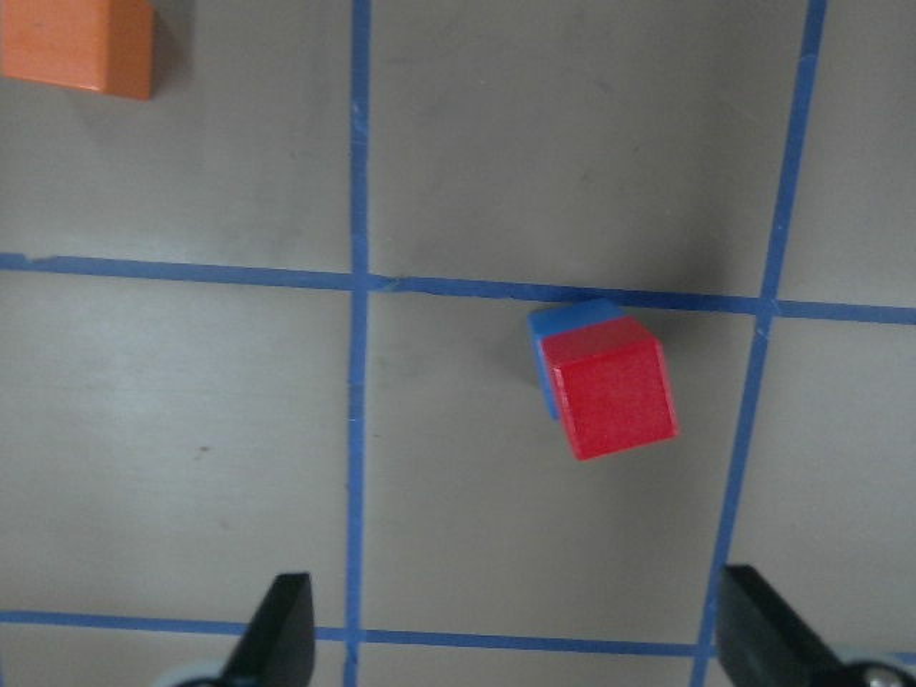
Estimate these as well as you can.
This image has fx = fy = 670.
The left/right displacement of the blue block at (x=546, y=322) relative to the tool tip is 3.4 cm to the right.
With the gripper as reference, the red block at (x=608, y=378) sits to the right.
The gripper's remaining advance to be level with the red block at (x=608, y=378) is 14.8 cm.
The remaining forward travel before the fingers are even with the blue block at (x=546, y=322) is 21.0 cm.
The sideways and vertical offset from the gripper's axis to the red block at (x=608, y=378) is 5.5 cm to the right and 2.5 cm up.
